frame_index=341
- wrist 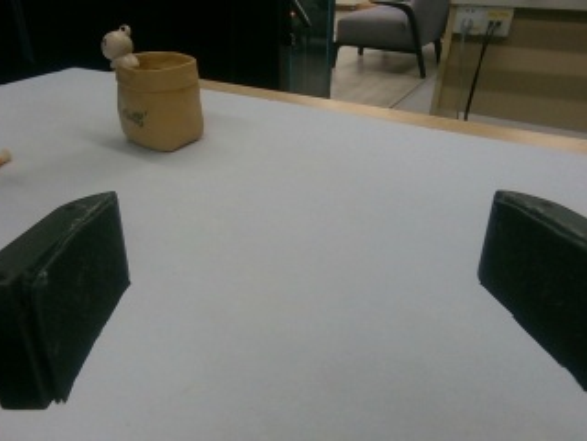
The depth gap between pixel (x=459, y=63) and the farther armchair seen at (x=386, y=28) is 174.1 cm.
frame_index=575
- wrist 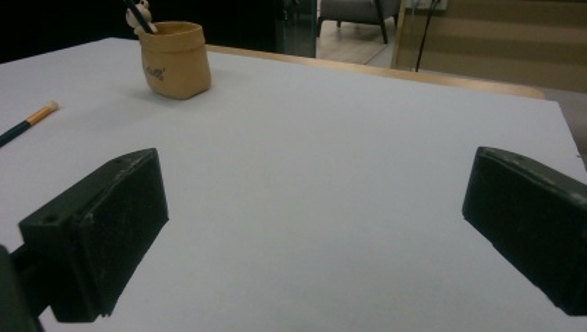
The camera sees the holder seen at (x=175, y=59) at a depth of 34.4 cm.
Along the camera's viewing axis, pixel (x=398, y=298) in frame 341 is 21.9 cm out.
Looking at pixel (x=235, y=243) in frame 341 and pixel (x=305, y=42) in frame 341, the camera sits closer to pixel (x=235, y=243) in frame 341.
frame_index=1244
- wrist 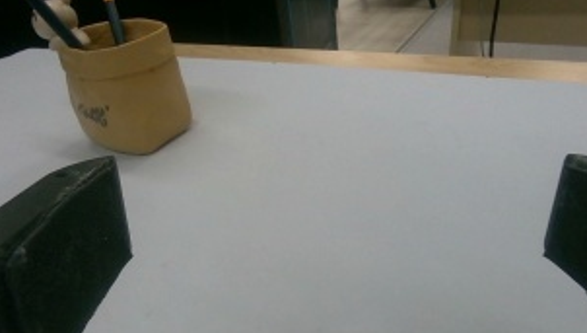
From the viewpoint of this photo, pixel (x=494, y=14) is 131.3 cm away.
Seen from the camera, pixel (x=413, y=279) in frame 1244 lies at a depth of 18.0 cm.
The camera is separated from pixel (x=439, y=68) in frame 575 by 146.0 cm.
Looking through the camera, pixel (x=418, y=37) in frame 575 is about 143.0 cm away.
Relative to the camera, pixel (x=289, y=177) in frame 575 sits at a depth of 24.3 cm.
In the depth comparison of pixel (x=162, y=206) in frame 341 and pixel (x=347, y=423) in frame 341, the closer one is pixel (x=347, y=423) in frame 341.
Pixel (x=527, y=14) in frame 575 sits 119.7 cm from the camera.
